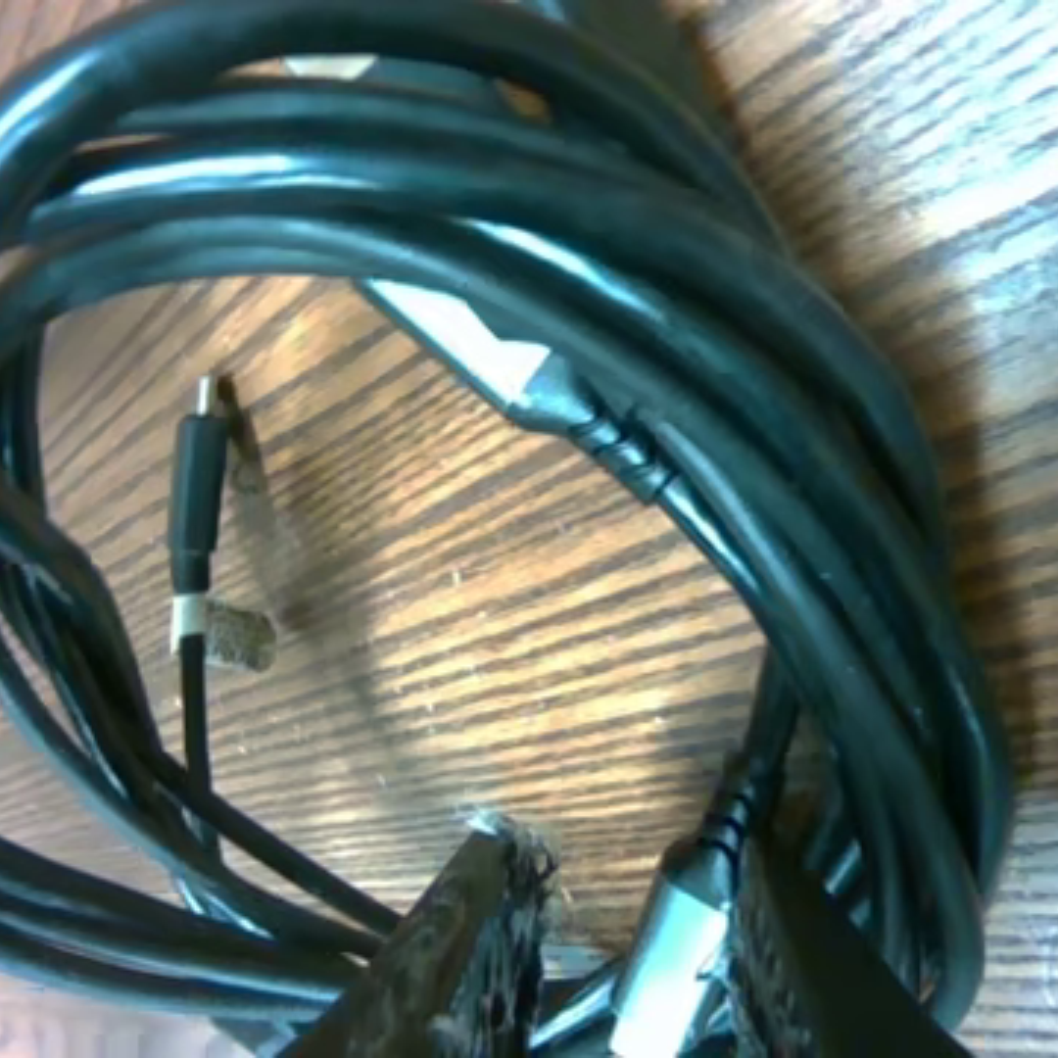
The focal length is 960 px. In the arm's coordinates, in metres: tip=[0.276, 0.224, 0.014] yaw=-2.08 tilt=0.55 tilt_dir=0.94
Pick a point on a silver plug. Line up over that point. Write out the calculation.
Silver plug: at (671, 900)
Going straight down, the gripper lands at: (682, 832)
Offset right in the picture ≈ 0.000 m
Offset up in the picture ≈ -0.008 m
Picture right, in the arm's axes = (cos(yaw), sin(yaw)) = (cos(-2.08), sin(-2.08)) = (-0.487, -0.873)
Picture up, in the arm's axes = (-sin(yaw), cos(yaw)) = (0.873, -0.487)
Move = offset right * picture right + offset up * picture up = 0.000 * (-0.487, -0.873) + (-0.008) * (0.873, -0.487) = (-0.007, 0.004) m
Goal = tip + move = (0.276, 0.224) + (-0.007, 0.004) = (0.269, 0.228) m
Length of the move = sqrt((-0.007)^2 + 0.004^2) = 0.008 m
Lined up before moving (within 0.02 m)? 0.008 < 0.02, so yes
